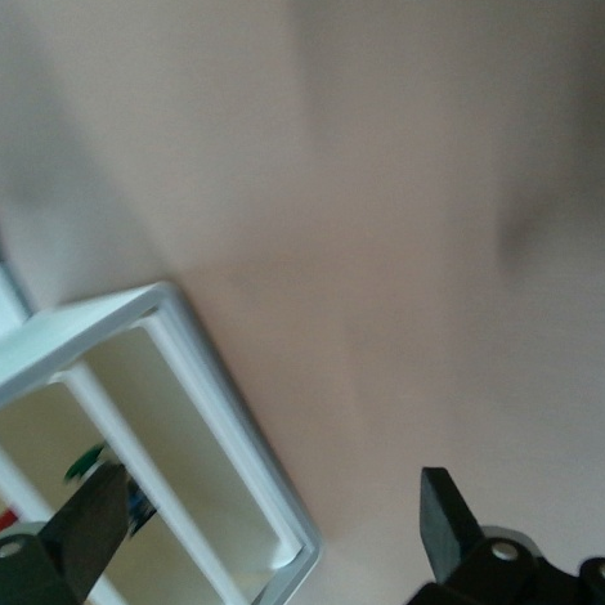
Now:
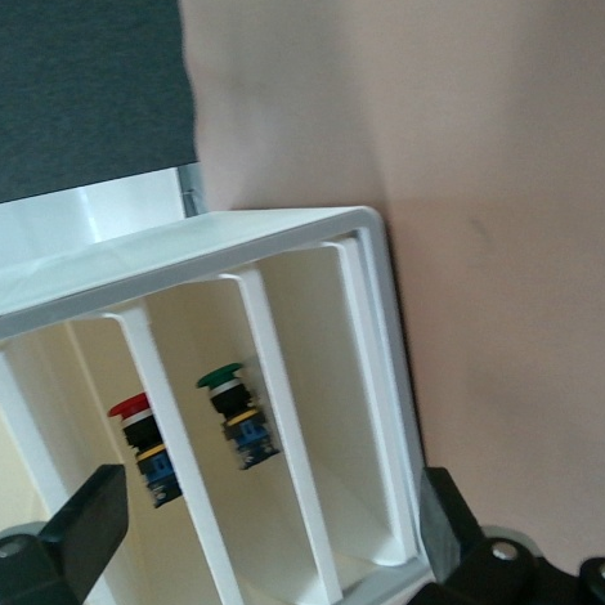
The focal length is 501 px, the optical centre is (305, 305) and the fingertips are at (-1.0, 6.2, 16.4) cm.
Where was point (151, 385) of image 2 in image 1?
[15, 496]
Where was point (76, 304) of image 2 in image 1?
out of view
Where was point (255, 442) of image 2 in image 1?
[135, 507]
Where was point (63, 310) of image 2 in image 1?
out of view
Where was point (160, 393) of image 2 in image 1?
[26, 500]
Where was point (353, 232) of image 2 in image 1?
[156, 306]
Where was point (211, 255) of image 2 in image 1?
[38, 362]
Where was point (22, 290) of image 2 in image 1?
out of view
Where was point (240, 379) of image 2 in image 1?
[103, 457]
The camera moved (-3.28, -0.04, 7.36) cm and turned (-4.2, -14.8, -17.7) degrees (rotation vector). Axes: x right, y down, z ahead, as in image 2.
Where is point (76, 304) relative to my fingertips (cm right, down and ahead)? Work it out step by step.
Match in image 1: out of view, so can't triangulate
Depth by eye ≈ 23.7 cm
Right of the camera = (x - centre x) * depth / focal length = (76 - 305) * 23.7 / 501 = -10.8 cm
Down from the camera = (y - centre y) * depth / focal length = (304 - 305) * 23.7 / 501 = 0.0 cm
Offset = (right, down, depth) - fingertips = (-10.8, 0.0, 23.7) - (-1.0, 6.2, 16.4) = (-9.8, -6.2, 7.3) cm
Between the fingers? no
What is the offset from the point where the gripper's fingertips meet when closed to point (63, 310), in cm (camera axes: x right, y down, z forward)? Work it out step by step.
Match in image 1: out of view, so can't triangulate
Depth by eye ≈ 23.5 cm
Right of the camera = (x - centre x) * depth / focal length = (63 - 305) * 23.5 / 501 = -11.4 cm
Down from the camera = (y - centre y) * depth / focal length = (310 - 305) * 23.5 / 501 = 0.2 cm
Offset = (right, down, depth) - fingertips = (-11.4, 0.2, 23.5) - (-1.0, 6.2, 16.4) = (-10.4, -6.0, 7.1) cm
Between the fingers? no
